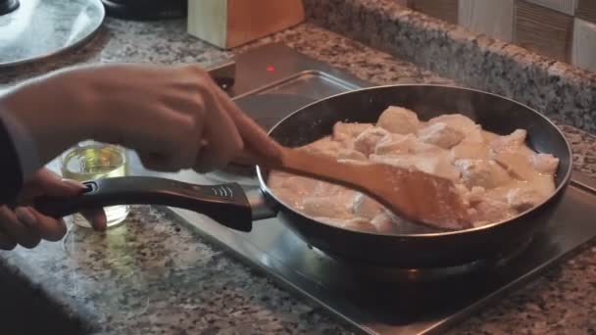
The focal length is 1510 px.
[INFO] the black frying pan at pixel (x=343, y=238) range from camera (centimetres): 126.7
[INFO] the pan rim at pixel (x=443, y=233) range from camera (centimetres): 124.7
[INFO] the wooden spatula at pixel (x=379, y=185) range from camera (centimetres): 130.4
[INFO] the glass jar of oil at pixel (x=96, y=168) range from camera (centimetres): 143.9
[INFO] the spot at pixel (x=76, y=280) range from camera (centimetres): 133.7
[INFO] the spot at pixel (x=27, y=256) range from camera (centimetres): 137.1
